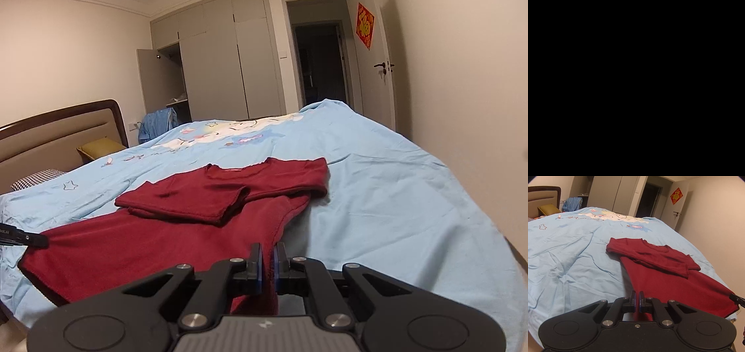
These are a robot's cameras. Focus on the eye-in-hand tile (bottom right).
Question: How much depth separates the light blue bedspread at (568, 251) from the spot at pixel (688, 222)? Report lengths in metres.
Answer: 1.87 metres

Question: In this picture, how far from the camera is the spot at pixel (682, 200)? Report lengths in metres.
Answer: 1.87 metres

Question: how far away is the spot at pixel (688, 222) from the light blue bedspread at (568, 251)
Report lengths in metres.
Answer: 2.66 metres

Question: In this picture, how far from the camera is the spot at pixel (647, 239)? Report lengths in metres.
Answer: 0.67 metres

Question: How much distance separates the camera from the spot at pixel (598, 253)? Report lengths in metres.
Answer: 0.36 metres

